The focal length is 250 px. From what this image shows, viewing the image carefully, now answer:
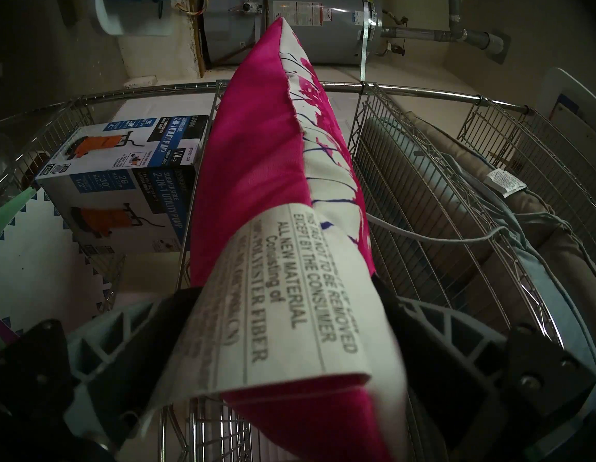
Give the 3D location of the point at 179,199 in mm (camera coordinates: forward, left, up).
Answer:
(452, 221, 59)

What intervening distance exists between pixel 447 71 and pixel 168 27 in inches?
118.01

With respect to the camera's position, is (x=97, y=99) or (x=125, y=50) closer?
(x=97, y=99)

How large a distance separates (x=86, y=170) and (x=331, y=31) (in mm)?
2113

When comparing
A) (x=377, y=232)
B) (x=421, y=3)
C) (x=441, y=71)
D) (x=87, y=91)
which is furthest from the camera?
(x=441, y=71)

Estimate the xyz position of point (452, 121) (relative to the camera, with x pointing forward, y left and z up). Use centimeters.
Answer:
(165.0, -109.8, 76.6)

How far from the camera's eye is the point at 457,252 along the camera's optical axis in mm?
390

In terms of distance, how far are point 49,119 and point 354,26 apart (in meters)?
2.17

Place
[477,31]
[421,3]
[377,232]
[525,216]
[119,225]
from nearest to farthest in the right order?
1. [525,216]
2. [119,225]
3. [377,232]
4. [477,31]
5. [421,3]

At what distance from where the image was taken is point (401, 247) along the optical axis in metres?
0.54

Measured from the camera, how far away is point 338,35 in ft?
5.93

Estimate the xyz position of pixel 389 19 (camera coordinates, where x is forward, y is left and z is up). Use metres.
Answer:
(2.001, -0.864, 1.944)

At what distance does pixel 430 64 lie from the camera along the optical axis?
8.266 feet

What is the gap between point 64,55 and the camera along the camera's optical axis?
898 mm

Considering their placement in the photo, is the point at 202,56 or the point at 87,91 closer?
the point at 87,91

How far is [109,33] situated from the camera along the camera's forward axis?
33.1cm

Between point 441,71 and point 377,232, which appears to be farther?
point 441,71

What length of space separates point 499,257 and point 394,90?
1.702 ft

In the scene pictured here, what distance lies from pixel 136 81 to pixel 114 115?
16.53 inches

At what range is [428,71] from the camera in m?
2.34

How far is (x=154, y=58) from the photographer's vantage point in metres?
1.58

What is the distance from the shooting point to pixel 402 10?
206.3 centimetres

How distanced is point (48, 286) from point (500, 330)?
2.311 ft
